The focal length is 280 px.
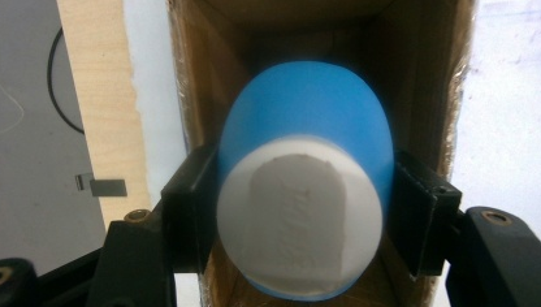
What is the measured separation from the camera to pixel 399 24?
143 mm

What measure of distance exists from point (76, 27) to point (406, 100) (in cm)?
32.1

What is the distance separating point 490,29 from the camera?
0.228 metres

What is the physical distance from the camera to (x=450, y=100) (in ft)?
0.315

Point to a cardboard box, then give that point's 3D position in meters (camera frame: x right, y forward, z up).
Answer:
[203,76], at (-0.028, 0.117, 0.032)

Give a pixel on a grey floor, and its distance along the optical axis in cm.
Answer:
[25, 128], 103.5 cm

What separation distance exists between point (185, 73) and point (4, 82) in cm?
131.2

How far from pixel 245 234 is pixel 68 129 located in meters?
1.198

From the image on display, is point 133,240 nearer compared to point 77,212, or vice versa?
point 133,240

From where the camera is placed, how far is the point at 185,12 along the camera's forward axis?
0.101 metres

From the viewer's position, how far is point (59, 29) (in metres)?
0.936

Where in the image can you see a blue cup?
(306,128)

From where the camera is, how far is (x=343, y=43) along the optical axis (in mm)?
243

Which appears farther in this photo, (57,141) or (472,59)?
(57,141)

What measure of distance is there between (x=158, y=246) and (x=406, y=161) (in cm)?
7.2

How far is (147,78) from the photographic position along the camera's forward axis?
275 millimetres

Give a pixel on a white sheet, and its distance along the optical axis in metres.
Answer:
(146, 64), 0.272 metres

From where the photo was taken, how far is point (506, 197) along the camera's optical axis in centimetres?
25.7

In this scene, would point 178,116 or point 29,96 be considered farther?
point 29,96

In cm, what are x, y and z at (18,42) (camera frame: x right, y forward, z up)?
(-86.9, 96.5, 38.4)

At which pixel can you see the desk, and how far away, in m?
[98, 95], 0.299 m

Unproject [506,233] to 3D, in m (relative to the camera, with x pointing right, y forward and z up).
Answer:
(0.051, 0.061, -0.017)
